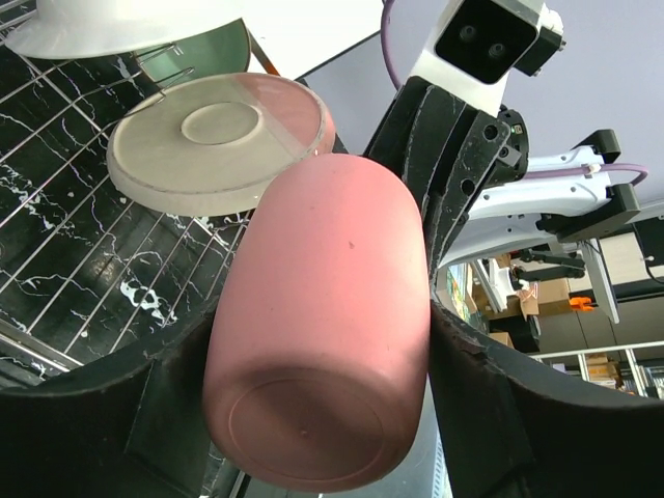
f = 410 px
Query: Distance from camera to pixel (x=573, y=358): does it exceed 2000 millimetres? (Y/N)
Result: Y
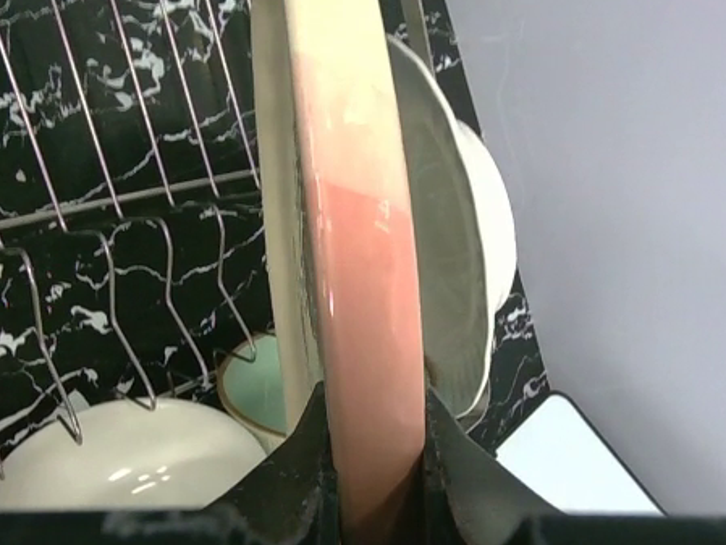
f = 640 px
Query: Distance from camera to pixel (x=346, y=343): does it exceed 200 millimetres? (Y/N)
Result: N
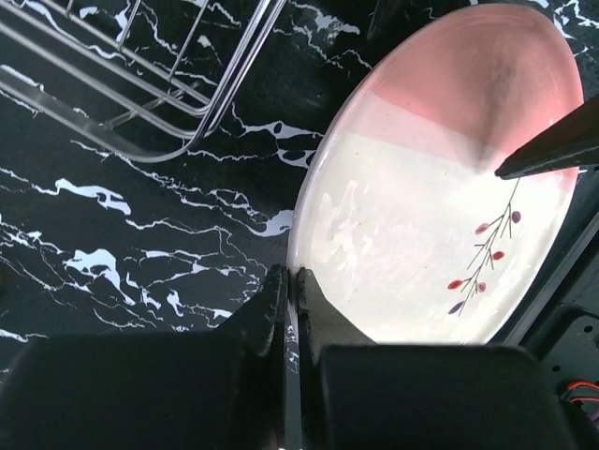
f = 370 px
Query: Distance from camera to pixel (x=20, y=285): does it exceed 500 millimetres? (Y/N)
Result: N
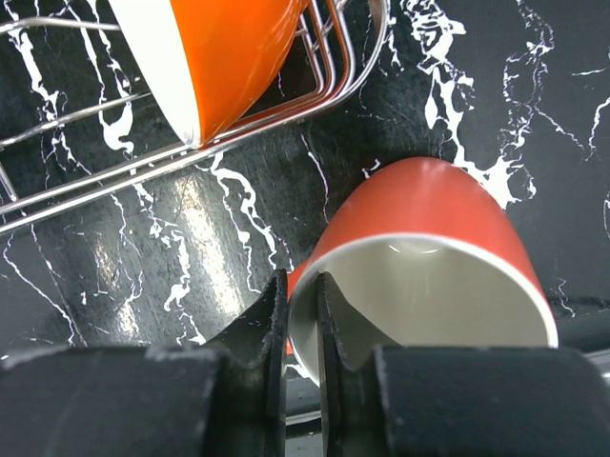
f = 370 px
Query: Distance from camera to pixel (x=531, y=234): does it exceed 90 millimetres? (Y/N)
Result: Y
